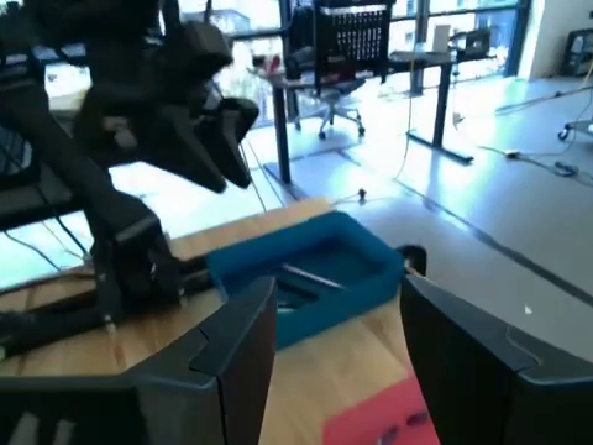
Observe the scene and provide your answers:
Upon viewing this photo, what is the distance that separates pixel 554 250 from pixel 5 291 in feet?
7.838

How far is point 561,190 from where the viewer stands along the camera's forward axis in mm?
2697

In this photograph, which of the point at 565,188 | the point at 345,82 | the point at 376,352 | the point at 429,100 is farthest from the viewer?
the point at 429,100

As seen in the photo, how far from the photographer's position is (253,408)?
0.079 m

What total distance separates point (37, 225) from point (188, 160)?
28.36 inches

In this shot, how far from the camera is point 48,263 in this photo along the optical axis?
76.4cm

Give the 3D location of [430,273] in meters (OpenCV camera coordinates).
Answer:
(0.697, 0.266, 2.071)

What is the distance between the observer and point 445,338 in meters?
0.079

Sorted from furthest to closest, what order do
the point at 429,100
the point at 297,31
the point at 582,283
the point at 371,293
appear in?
the point at 429,100 > the point at 297,31 > the point at 582,283 > the point at 371,293

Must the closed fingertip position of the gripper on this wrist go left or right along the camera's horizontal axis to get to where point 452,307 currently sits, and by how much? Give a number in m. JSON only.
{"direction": "right", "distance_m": 0.020}

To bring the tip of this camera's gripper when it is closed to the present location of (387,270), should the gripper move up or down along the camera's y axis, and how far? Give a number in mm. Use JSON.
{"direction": "down", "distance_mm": 55}

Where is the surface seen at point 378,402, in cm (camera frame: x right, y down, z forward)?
(8.3, 18.0, 40.0)

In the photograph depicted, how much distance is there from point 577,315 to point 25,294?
2019mm

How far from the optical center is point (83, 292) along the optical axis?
64.4 centimetres

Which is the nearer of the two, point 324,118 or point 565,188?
point 565,188

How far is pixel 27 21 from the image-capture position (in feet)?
1.305

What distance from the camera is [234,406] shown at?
6.5 cm

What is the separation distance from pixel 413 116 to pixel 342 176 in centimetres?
126.8

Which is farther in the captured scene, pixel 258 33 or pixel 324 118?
pixel 324 118

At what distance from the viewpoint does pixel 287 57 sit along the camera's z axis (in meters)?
2.711

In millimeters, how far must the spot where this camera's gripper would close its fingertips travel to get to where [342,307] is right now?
462

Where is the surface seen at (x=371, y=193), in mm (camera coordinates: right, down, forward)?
(535, -208, 2865)

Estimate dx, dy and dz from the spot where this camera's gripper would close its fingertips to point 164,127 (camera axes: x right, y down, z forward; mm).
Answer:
(-122, -97, 225)

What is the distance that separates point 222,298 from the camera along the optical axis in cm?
60.8

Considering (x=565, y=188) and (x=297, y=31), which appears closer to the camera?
(x=565, y=188)

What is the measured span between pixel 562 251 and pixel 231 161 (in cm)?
230.7

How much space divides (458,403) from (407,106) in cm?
414.7
